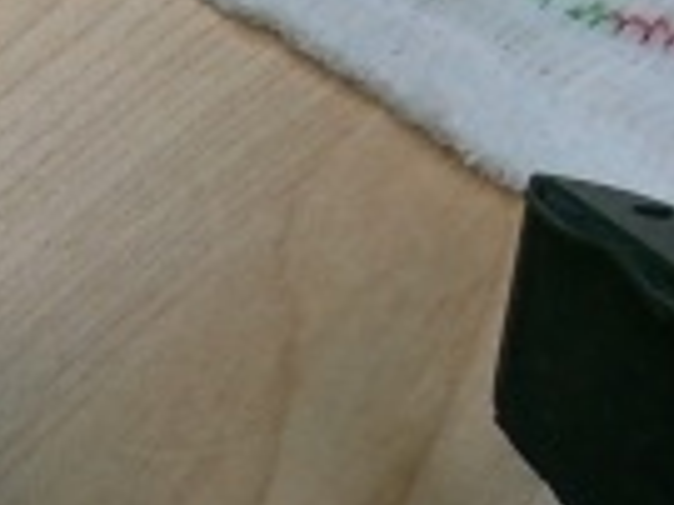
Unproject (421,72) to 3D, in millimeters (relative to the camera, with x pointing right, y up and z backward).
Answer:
(9, 22, -138)

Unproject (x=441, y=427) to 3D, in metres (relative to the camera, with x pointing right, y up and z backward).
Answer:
(0.010, -0.018, -0.120)

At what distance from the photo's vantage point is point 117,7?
5.30 inches

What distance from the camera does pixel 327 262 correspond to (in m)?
0.125

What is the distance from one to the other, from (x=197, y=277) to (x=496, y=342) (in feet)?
0.108

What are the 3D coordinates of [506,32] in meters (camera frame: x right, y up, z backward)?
(0.020, 0.027, -0.143)

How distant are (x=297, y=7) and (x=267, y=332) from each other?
0.044 metres

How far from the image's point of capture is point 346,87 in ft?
0.444

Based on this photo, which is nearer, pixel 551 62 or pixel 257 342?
pixel 257 342

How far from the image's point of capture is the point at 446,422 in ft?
0.393

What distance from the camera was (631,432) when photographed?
8.3cm

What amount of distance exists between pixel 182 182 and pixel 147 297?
0.015 meters

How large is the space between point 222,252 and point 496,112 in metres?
0.038

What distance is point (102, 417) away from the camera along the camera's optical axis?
4.43 inches

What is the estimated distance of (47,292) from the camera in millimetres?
117

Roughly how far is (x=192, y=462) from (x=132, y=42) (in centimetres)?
5.3

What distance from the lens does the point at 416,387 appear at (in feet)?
0.396

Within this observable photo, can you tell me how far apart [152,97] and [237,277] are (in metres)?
0.025

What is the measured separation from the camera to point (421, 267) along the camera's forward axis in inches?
5.00
